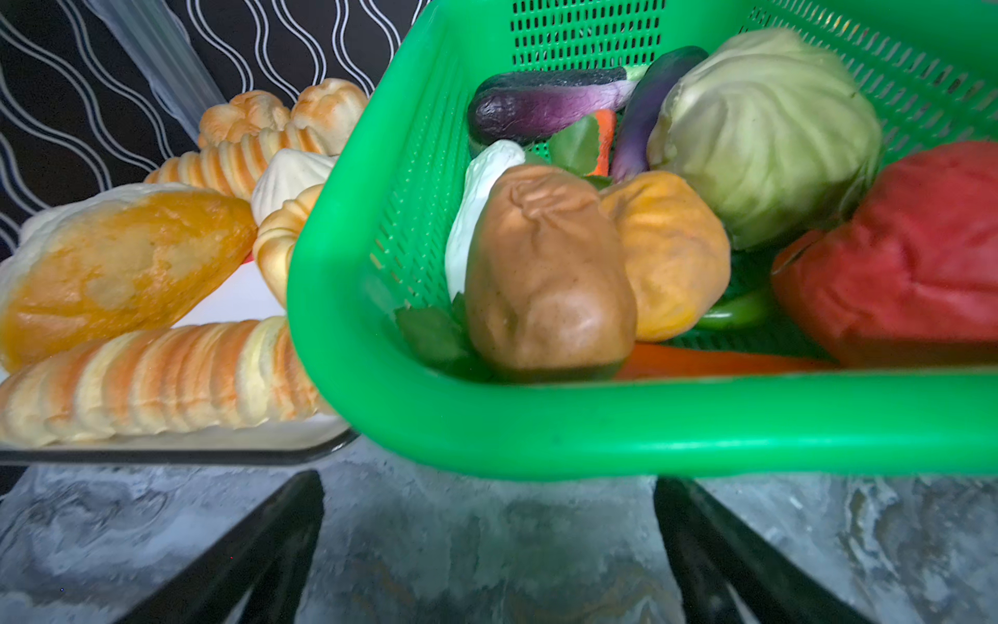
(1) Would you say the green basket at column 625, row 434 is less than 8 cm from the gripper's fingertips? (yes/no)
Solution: Yes
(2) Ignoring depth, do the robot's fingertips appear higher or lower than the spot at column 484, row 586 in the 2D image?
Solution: Higher
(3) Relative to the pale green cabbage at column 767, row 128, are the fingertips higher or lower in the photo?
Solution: Lower
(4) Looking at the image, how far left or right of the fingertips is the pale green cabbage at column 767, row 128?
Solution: Right: 11.8 cm
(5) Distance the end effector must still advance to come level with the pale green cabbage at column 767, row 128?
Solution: 9.5 cm
